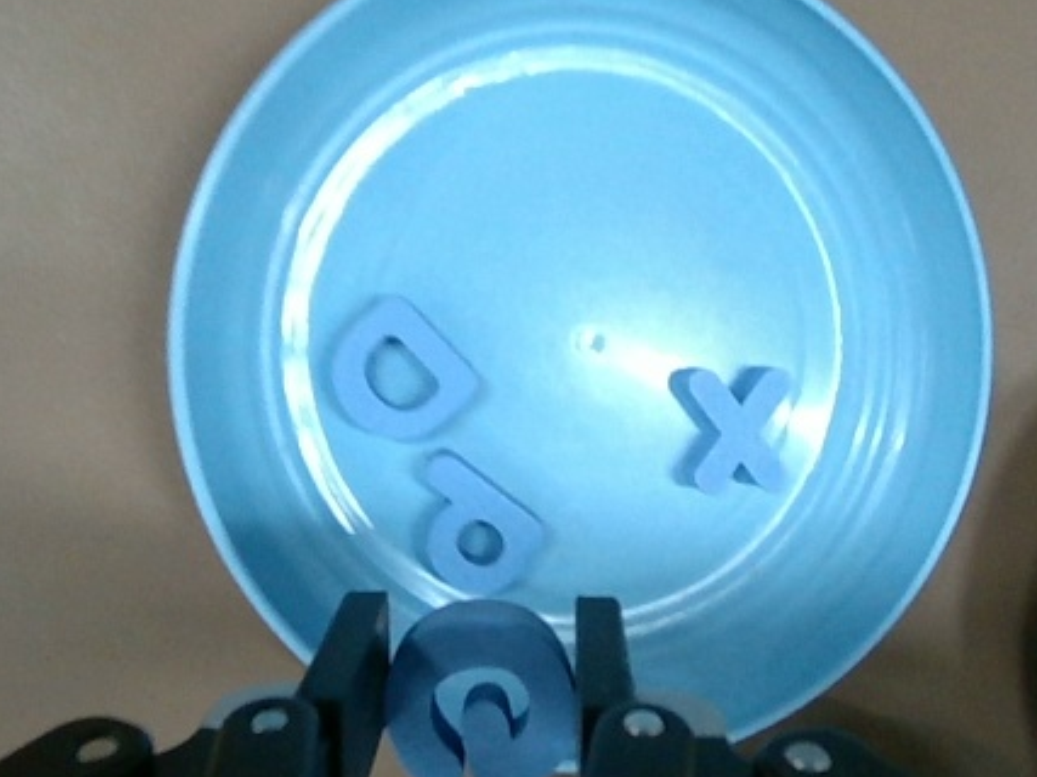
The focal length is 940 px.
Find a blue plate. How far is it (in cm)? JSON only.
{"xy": [576, 188], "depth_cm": 23.9}
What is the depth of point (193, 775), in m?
0.114
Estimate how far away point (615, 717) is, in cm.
11.9
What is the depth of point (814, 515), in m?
0.246
